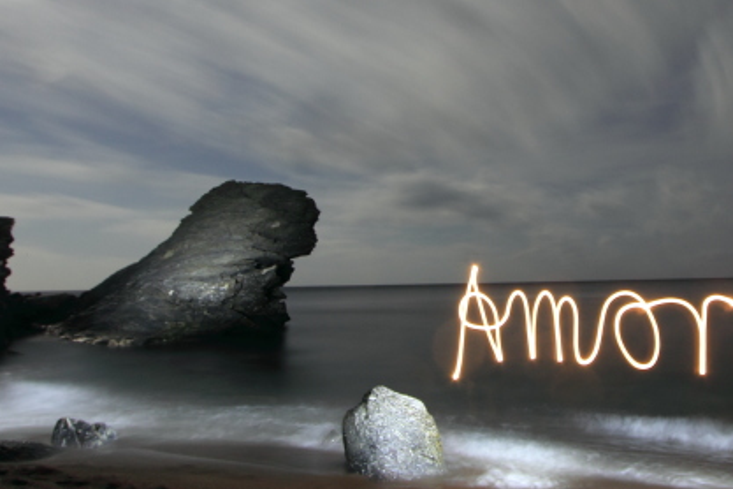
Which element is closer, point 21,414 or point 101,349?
point 21,414

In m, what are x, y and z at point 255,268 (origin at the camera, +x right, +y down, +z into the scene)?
(-6.38, 1.22, 37.66)

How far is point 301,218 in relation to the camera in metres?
39.1

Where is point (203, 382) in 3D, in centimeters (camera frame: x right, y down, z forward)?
(-533, 459, 2200)

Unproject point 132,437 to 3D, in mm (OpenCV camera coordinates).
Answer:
(-4598, 3832, 13515)

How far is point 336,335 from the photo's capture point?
4712 centimetres

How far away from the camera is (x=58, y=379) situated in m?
24.3

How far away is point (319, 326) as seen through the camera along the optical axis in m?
59.3

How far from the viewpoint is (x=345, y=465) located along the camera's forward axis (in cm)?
949

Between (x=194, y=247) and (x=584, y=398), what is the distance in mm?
28229

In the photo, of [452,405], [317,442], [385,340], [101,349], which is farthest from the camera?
[385,340]

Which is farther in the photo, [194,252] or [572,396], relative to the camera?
[194,252]

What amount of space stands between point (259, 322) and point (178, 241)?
25.2 feet

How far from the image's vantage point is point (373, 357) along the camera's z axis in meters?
30.3

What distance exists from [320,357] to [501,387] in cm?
1424

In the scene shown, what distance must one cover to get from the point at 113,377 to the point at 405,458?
1884 centimetres

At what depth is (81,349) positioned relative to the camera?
112 ft

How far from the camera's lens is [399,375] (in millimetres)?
23011

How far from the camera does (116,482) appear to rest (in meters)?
8.18

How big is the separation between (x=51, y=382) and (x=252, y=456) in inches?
603

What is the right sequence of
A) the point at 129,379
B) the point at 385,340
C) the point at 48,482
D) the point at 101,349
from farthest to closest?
the point at 385,340 → the point at 101,349 → the point at 129,379 → the point at 48,482

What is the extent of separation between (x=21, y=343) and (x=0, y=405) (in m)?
19.5

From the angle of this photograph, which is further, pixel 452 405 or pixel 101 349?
pixel 101 349
